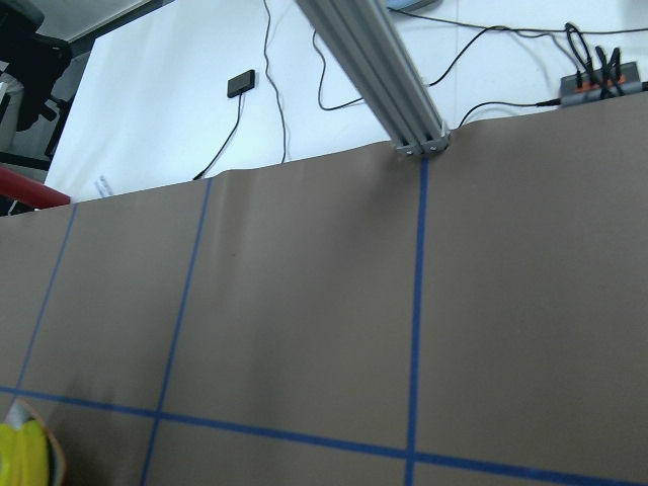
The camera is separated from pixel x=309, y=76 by 0.926 m.
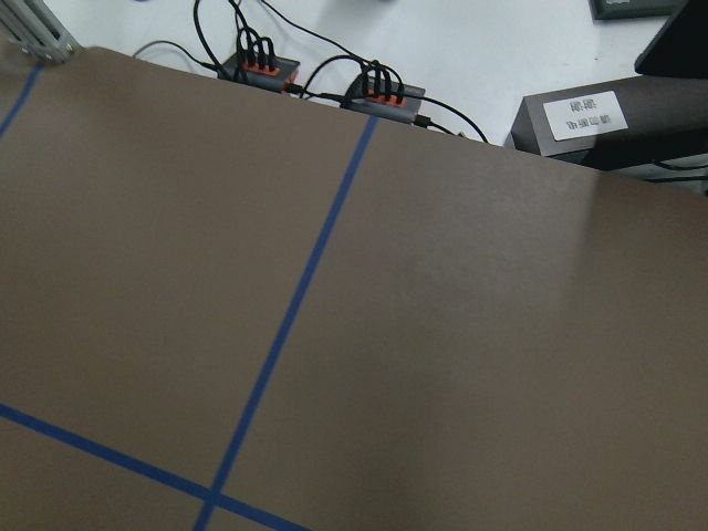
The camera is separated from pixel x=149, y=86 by 0.574 m.
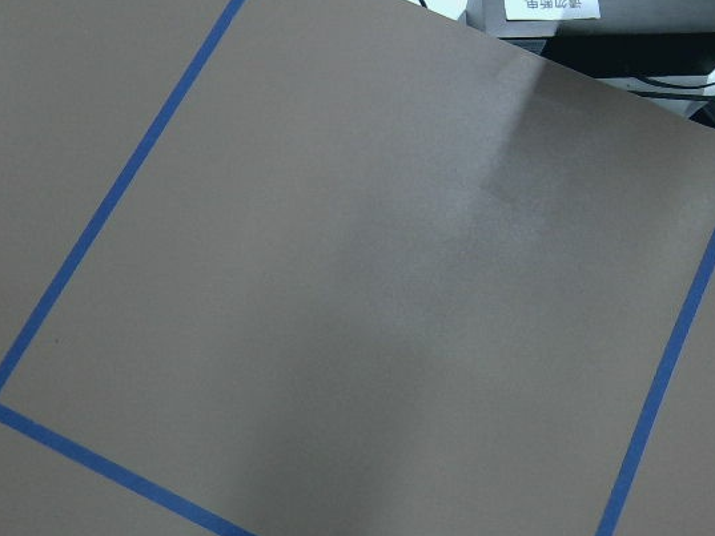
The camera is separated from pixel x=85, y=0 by 0.483 m.
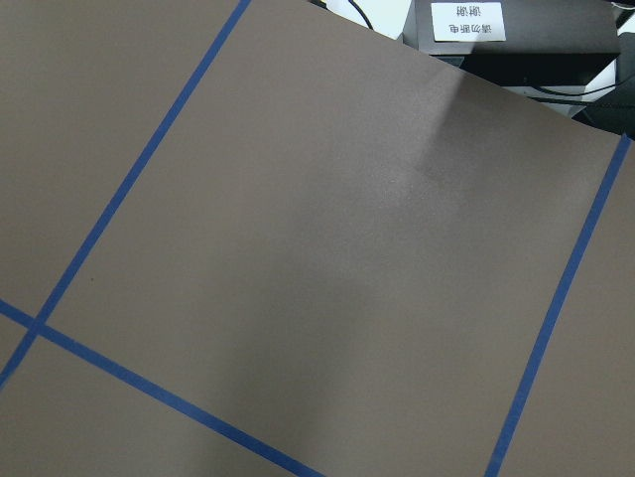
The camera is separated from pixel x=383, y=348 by 0.399 m.
